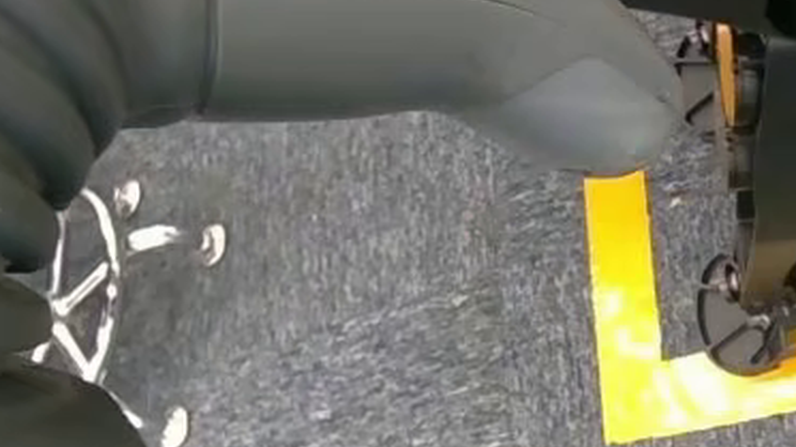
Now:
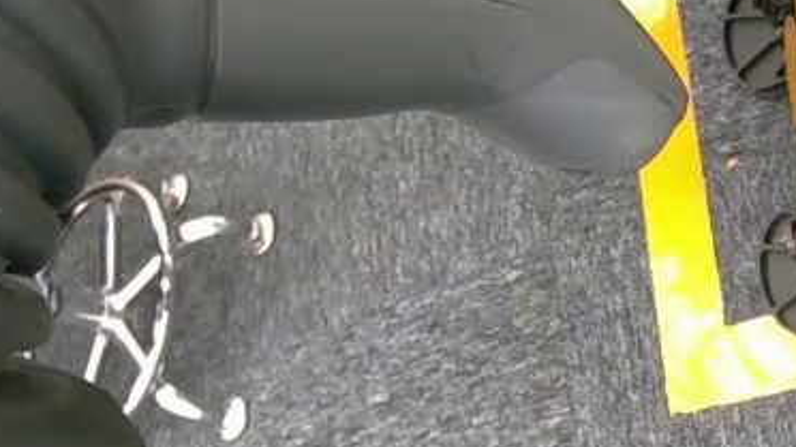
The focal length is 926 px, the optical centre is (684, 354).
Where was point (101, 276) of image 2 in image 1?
[47, 280]
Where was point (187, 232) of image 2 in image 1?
[137, 240]
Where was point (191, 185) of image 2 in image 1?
[144, 192]
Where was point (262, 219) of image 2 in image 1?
[213, 230]
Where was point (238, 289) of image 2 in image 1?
[186, 299]
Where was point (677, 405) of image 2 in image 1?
[612, 435]
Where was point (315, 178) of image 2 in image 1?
[269, 193]
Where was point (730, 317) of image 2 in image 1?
[667, 352]
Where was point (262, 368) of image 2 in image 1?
[206, 379]
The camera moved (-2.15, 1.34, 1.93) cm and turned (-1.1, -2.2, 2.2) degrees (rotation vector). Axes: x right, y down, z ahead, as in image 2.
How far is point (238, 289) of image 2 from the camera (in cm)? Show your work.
Match in image 1: (186, 299)
Lens distortion: small
Corrected for the turn = (186, 299) rotated by (1.1, 2.2, -2.2) degrees = (228, 301)
Parallax in y = 301 - 289 = 12 px
Pixels from centre = 301 - 354 = -53 px
Depth = (focal length × move down - pixels from centre × move ahead) / parallax = (926 × 1.34 - (-53) × 1.93) / 12 = (1240.84 - (-102.29)) / 12 = 1343.13 / 12 = 111.9 cm
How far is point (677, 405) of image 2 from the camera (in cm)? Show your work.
Match in image 1: (612, 435)
Lens distortion: small
Corrected for the turn = (612, 435) rotated by (1.1, 2.2, -2.2) degrees = (651, 419)
Parallax in x = 651 - 677 = -26 px
Pixels from centre = 651 - 684 = -33 px
Depth = (focal length × move right - pixels from centre × move ahead) / parallax = (926 × (-2.15) - (-33) × 1.93) / (-26) = (-1990.9 - (-63.69)) / (-26) = -1927.21 / (-26) = 74.1 cm
